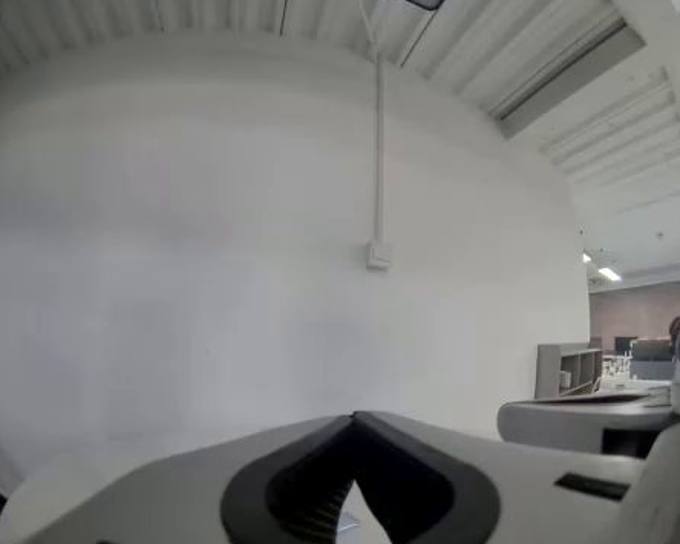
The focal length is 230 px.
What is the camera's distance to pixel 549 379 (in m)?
0.935

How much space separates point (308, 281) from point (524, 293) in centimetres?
114.0

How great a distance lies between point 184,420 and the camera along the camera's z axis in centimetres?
50.0

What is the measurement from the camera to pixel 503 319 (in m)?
0.958

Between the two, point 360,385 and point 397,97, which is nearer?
point 360,385

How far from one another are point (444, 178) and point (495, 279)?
20.73 inches

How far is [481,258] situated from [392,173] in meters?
0.548

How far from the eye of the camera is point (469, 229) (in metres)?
0.980

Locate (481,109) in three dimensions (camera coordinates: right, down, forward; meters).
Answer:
(0.911, -1.093, 1.247)

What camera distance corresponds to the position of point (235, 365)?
0.601 metres

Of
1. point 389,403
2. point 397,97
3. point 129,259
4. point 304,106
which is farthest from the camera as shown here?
point 397,97

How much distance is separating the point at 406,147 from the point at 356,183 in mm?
338

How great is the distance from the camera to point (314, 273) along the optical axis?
28.79 inches

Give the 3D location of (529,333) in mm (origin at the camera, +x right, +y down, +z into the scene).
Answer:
(1031, 301, 1018)

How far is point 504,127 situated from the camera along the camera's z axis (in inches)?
47.95

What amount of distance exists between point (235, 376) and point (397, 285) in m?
0.614

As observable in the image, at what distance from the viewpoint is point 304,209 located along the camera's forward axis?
76.6cm

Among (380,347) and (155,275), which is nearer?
(155,275)

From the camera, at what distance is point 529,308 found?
3.429 feet

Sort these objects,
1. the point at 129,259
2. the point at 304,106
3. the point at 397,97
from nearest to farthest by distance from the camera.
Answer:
the point at 129,259 < the point at 304,106 < the point at 397,97

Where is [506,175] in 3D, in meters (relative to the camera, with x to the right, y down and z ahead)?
(0.976, -0.601, 1.179)

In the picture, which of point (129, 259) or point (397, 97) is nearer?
point (129, 259)

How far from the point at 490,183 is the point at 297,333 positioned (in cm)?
123.6
